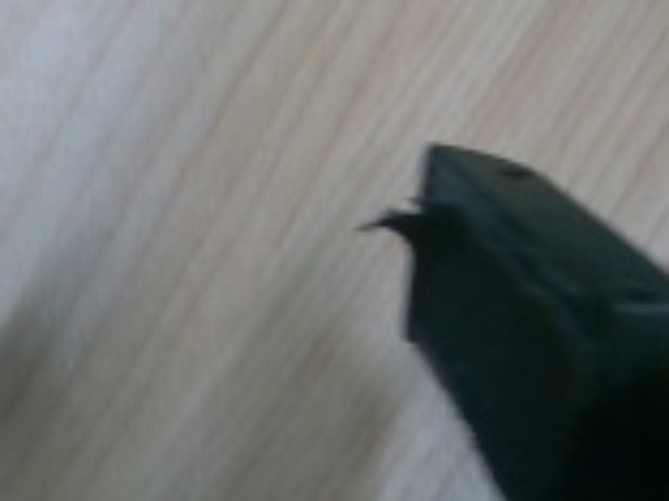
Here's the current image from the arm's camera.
(1) Is point (182, 36) less than 30 centimeters out from the lens?
Solution: Yes.
(2) Distance of point (92, 340) from the lens? A rough figure will do.
Solution: It's about 11 centimeters away.
(3) Need depth of point (10, 2) from the camera. A rough figure will do.
Solution: About 13 centimeters from the camera.
